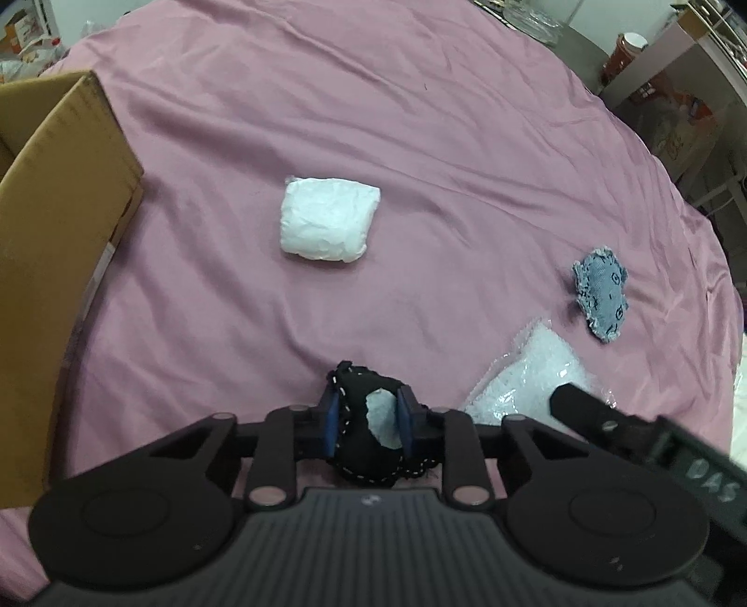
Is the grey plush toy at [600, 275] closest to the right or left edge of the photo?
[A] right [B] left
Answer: A
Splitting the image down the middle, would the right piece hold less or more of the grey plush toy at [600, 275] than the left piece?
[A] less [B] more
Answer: B
